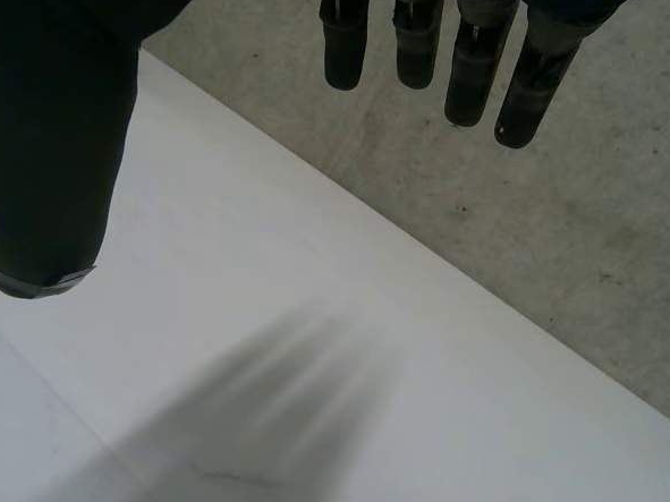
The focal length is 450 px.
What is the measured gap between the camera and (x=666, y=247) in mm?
554

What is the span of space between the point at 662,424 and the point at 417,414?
436 millimetres

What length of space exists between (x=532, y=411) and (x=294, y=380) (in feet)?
0.83

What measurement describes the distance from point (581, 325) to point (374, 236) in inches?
12.18

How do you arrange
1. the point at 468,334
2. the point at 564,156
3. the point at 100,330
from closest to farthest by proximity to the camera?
the point at 100,330 → the point at 468,334 → the point at 564,156

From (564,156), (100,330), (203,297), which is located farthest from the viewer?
(564,156)

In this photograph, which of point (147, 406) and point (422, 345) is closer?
point (147, 406)

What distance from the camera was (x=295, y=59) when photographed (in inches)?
27.83

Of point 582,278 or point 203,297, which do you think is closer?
point 203,297

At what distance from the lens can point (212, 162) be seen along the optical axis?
1.718ft

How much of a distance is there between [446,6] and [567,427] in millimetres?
534

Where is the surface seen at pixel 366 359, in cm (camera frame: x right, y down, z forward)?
(2.5, 8.5, 35.1)

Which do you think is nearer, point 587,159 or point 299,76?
point 587,159

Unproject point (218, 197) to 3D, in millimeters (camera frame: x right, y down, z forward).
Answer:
(-120, -55, 456)

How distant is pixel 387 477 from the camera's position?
265 mm

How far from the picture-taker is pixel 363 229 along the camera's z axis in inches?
23.61

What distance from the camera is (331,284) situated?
1.391 feet

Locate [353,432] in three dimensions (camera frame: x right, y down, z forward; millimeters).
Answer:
(11, 114, 281)

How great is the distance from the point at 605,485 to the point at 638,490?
4.6 centimetres

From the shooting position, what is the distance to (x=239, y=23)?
73.4 centimetres

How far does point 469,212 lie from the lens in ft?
2.12

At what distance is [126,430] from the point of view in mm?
208

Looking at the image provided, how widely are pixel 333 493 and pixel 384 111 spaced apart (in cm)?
55.0
